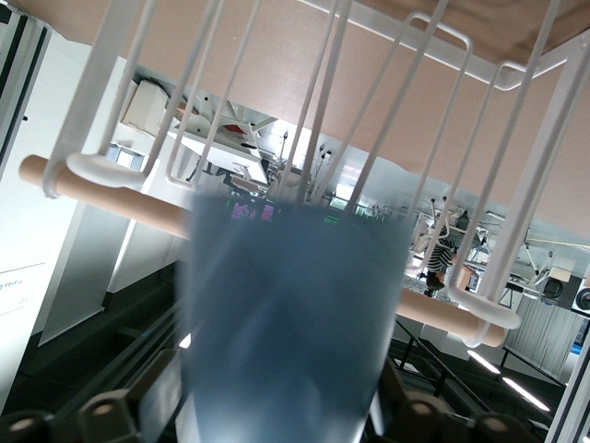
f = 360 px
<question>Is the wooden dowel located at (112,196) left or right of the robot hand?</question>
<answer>Left.</answer>
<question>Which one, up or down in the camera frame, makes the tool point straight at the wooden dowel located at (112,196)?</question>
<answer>Up, in the image.</answer>
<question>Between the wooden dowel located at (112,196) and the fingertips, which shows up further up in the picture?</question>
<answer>In the picture, the wooden dowel located at (112,196) appears further up.</answer>
